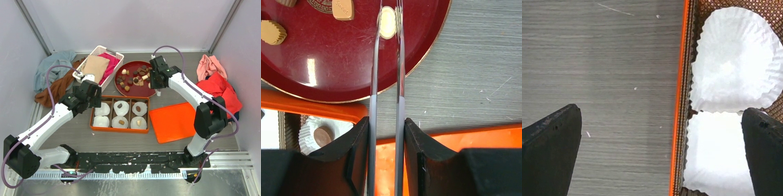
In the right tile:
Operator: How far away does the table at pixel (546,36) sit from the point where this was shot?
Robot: 0.298 m
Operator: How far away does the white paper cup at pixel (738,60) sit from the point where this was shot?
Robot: 0.267 m
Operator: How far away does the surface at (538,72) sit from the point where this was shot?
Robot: 0.307 m
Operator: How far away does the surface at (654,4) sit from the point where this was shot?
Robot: 0.275 m
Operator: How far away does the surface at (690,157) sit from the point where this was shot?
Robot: 0.282 m
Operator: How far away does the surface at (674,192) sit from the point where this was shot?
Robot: 0.246 m
